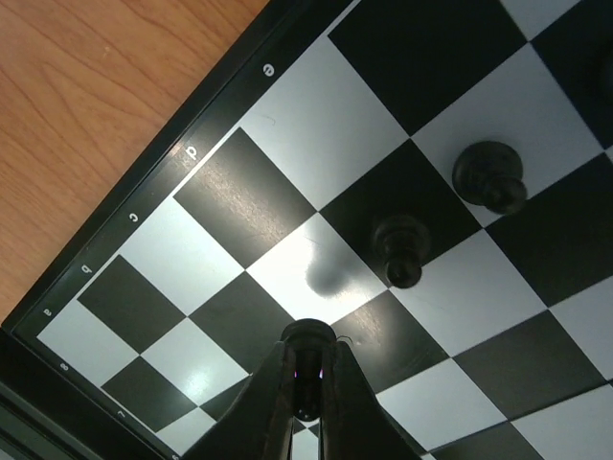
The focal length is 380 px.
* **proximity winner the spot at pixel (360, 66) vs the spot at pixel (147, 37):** the spot at pixel (360, 66)
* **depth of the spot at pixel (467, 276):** 10.5 cm
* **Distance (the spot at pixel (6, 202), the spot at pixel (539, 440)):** 21.4 cm
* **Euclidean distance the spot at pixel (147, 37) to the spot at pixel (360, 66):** 6.8 cm
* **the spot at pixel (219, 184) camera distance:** 10.8 cm
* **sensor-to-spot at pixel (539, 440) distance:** 12.4 cm
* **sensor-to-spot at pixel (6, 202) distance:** 14.7 cm
